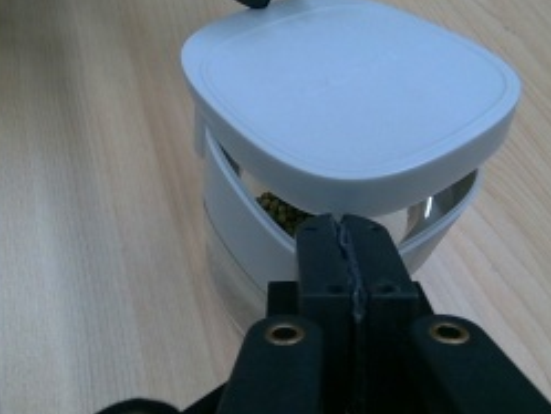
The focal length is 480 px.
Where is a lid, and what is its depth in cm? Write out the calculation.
Location: (355, 102)
Edge pixels: (187, 44), (481, 161)
Size in the image = sqrt((481 - 187)^2 + (161 - 44)^2) = 316 px
True size: about 8.8 cm
Distance = focal length * true size / size in the image = 480 * 8.8 / 316 = 13.4 cm
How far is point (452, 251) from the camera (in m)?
0.256
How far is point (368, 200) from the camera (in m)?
0.101
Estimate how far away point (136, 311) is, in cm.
21.4
